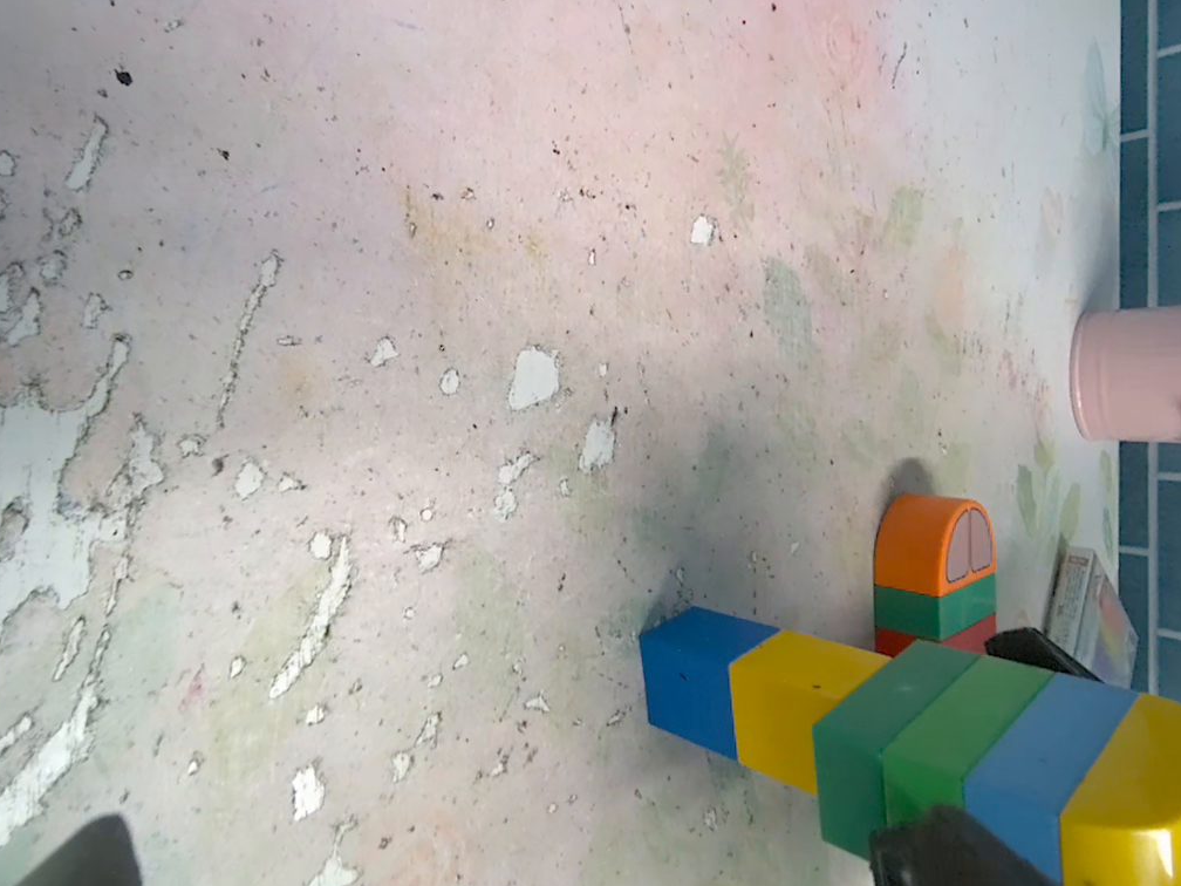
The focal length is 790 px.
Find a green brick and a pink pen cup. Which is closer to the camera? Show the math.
Green brick: at (913, 680), depth ≈ 23.6 cm
Pink pen cup: at (1178, 372), depth ≈ 52.4 cm
Compare the depths: 23.6 < 52.4
Closer: green brick
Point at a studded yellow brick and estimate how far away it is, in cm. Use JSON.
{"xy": [796, 674], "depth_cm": 24.6}
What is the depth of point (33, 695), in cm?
16.6
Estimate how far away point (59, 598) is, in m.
0.169
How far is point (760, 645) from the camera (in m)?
0.264
